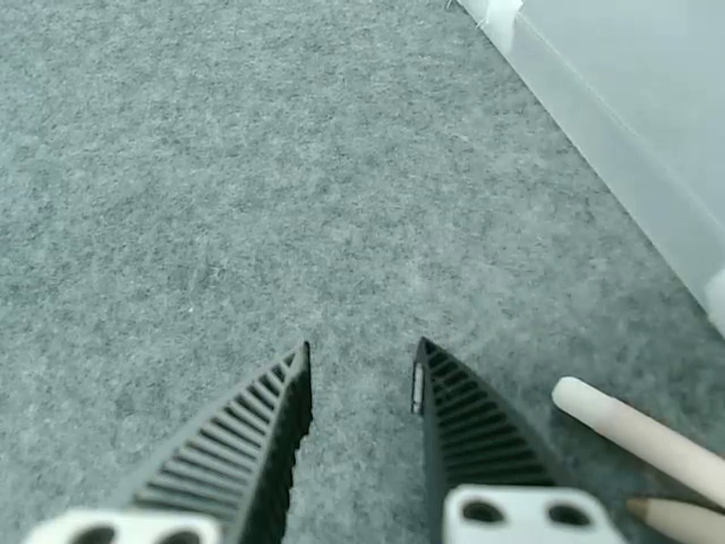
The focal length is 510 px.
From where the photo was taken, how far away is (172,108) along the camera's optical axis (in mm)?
248

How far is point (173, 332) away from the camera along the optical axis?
0.647 feet

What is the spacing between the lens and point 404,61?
0.816ft

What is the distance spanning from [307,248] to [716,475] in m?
0.151

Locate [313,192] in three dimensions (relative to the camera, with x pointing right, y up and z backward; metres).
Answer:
(-0.021, 0.036, -0.216)

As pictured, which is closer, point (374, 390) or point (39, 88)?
point (374, 390)

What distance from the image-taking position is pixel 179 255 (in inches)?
8.26

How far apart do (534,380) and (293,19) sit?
0.216 meters

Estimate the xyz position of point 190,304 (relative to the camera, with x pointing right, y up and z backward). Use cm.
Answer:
(-6.8, -1.1, -20.1)

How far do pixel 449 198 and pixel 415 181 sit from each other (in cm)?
1.6

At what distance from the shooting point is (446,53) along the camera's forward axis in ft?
0.822

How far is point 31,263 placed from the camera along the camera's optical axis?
22.3 cm

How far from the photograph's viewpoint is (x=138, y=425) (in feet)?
0.604

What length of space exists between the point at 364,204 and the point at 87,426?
134 mm

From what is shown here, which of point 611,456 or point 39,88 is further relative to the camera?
point 39,88

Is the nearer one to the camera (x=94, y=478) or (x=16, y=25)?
(x=94, y=478)

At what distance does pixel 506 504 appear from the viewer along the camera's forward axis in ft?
0.231
